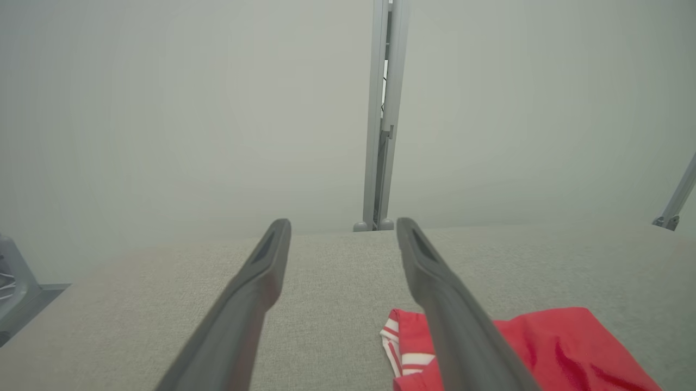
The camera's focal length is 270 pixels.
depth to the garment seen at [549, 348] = 0.20 m
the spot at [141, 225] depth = 0.70 m
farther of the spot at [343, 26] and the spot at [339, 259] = The spot at [343, 26]
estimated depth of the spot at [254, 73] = 0.59 m
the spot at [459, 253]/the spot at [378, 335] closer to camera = The spot at [378, 335]
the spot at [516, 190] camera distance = 0.77 m
